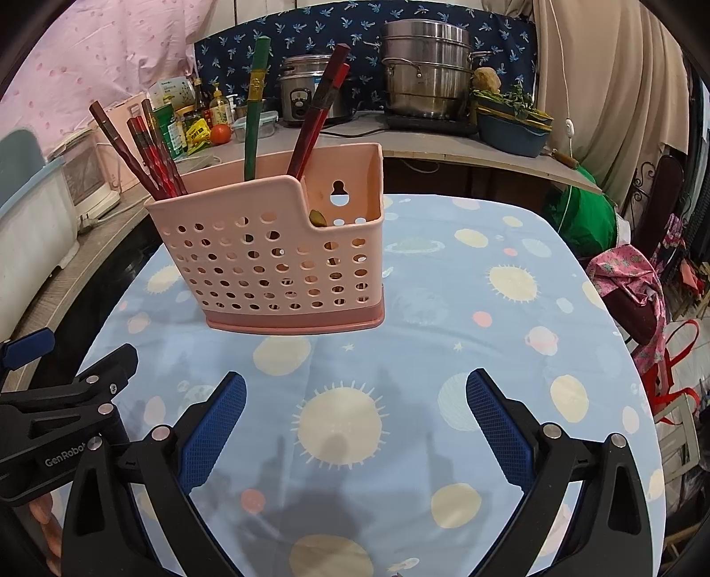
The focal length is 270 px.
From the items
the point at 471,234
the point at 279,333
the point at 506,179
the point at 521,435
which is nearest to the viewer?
the point at 521,435

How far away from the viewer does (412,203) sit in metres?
0.413

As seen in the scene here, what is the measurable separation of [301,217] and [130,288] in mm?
345

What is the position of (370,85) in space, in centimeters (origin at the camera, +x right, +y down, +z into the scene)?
(5.7, -87.1, 87.9)

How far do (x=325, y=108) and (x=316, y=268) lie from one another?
11.3cm

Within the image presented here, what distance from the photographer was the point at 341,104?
0.739 meters

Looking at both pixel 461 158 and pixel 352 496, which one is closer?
pixel 352 496

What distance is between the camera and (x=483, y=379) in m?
0.098

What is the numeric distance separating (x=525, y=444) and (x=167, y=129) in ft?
3.139

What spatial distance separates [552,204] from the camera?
27.70 inches

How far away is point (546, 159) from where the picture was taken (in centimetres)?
61.9

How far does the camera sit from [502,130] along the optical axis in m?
0.552

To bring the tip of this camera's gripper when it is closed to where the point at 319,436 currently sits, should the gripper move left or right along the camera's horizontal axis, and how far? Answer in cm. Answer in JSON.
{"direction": "left", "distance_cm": 2.8}

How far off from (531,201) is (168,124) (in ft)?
3.719

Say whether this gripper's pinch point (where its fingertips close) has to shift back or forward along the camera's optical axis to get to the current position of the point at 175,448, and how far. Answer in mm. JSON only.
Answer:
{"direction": "back", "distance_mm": 69}

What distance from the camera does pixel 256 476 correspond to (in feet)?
0.520

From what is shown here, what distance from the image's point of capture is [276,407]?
19.8 cm

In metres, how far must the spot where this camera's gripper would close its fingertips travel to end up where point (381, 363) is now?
0.096

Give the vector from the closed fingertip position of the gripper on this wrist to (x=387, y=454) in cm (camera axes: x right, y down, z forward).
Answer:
(2.0, 7.2, 4.0)

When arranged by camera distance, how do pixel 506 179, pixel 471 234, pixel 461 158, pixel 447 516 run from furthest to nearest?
pixel 506 179, pixel 461 158, pixel 471 234, pixel 447 516

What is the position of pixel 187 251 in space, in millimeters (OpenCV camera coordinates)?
(-137, -38, 190)

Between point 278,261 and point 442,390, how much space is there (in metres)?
0.158

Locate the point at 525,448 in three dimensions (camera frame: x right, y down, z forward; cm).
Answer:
(4.9, 4.4, 6.0)

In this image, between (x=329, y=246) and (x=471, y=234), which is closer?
(x=329, y=246)

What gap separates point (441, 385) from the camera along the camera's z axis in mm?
203

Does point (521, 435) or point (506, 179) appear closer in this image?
point (521, 435)

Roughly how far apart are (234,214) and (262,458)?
173mm
